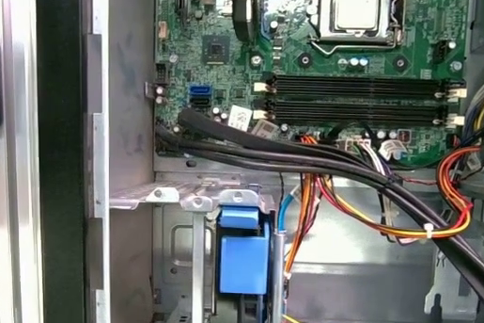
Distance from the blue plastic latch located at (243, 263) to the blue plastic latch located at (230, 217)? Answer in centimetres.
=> 2.4 centimetres
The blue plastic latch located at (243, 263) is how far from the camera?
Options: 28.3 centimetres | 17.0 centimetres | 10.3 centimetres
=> 17.0 centimetres
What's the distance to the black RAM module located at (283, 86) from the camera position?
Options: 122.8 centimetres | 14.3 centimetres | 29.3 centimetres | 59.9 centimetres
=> 29.3 centimetres
